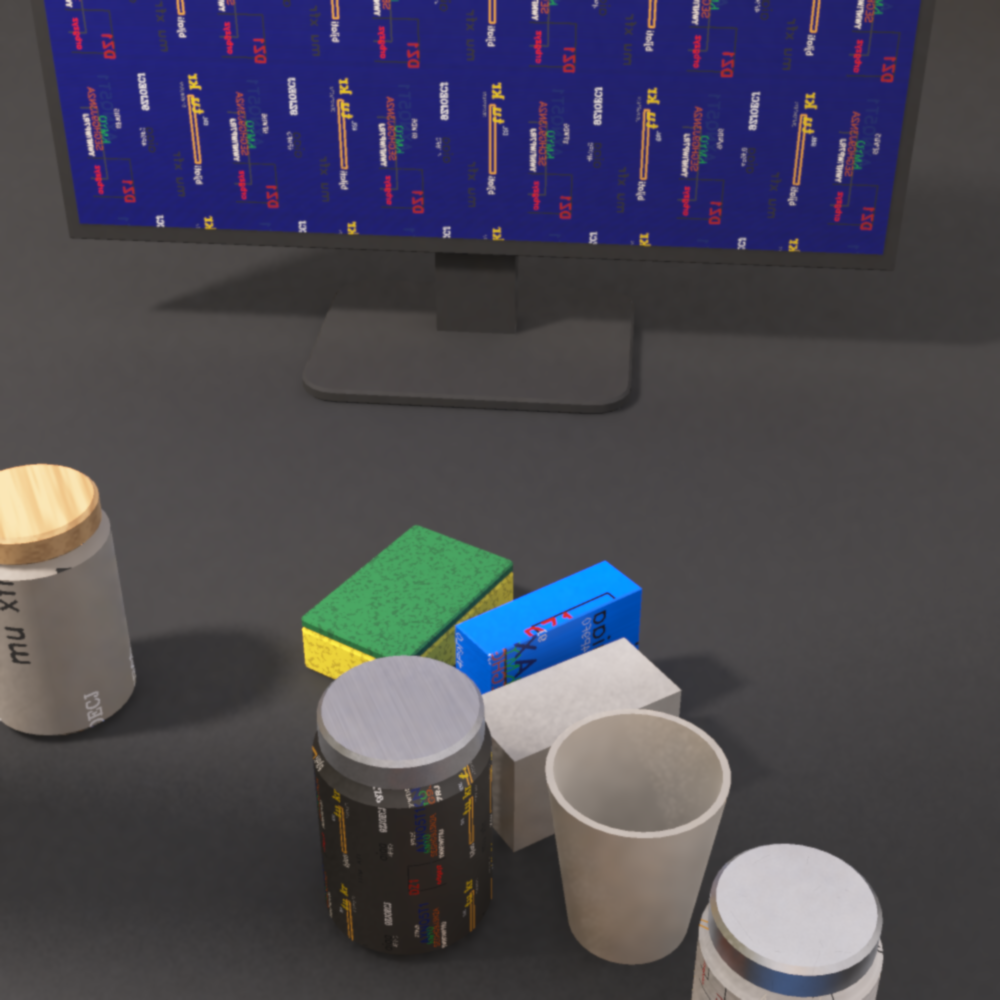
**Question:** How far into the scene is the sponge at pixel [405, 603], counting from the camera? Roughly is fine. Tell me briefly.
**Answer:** From where the picture was taken, the sponge at pixel [405, 603] is about 0.79 metres away.

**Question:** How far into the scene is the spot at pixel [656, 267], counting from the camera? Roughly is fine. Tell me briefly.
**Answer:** From where the picture was taken, the spot at pixel [656, 267] is about 1.20 metres away.

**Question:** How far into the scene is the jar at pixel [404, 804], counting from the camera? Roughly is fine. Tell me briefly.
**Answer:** From where the picture was taken, the jar at pixel [404, 804] is about 0.59 metres away.

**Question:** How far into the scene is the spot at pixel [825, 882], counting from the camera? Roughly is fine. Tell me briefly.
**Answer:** From where the picture was taken, the spot at pixel [825, 882] is about 0.54 metres away.

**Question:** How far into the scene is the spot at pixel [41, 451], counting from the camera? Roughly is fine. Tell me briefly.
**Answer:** From where the picture was taken, the spot at pixel [41, 451] is about 0.97 metres away.

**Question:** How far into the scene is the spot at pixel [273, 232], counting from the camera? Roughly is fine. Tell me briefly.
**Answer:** From where the picture was taken, the spot at pixel [273, 232] is about 1.05 metres away.

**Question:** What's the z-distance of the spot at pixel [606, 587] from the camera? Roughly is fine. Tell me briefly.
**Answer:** Seen from the camera, the spot at pixel [606, 587] lies at a depth of 0.74 metres.

